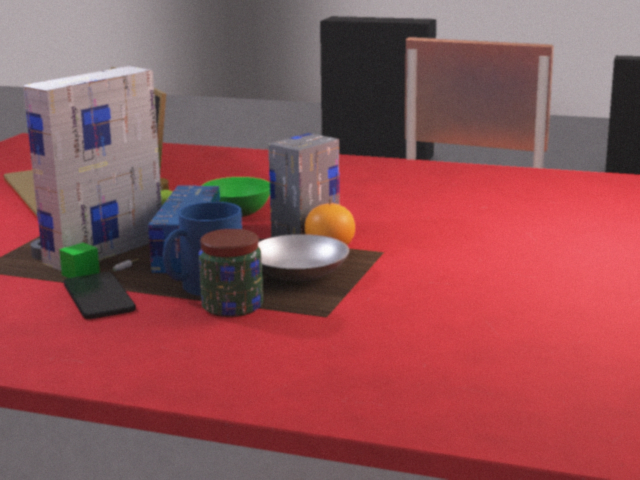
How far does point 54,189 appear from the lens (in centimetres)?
151.7

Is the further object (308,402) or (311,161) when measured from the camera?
(311,161)

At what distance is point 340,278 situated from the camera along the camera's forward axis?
151.6 cm

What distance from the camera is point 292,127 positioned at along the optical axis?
5684 millimetres

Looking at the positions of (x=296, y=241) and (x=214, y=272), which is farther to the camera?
(x=296, y=241)

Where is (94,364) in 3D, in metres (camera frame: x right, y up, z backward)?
(-0.272, -0.150, -1.261)

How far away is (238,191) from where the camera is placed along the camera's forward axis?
186.1cm

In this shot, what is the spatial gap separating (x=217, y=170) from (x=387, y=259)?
60.8 centimetres

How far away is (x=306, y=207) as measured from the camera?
1634 millimetres

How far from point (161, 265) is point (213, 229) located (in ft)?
0.507

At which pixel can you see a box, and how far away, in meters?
[301,180], 1.612 meters

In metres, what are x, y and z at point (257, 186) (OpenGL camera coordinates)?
(-0.111, 0.095, -1.850)

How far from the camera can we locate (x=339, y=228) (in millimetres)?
1587

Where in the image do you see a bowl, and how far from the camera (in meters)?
(301, 256), 1.581 meters

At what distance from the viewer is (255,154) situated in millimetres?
2201

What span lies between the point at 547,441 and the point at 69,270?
2.523ft

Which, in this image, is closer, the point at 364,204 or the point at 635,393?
the point at 635,393

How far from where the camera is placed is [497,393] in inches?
46.27

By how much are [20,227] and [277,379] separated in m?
0.735
